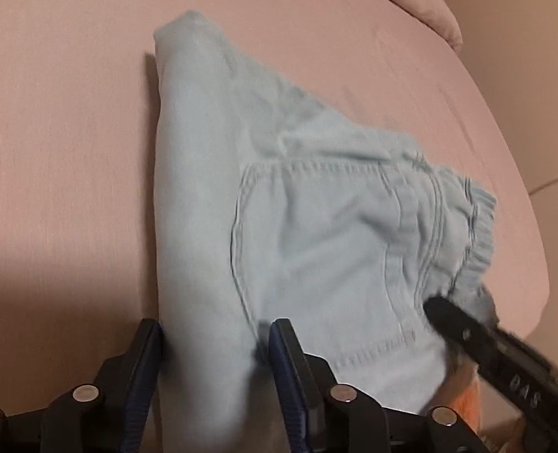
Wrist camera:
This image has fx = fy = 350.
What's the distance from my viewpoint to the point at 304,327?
Approximately 14 cm

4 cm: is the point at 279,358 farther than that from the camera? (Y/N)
Y

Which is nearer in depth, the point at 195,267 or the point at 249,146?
The point at 195,267

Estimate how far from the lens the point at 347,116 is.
Approximately 26 cm

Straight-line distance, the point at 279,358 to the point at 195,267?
Approximately 4 cm

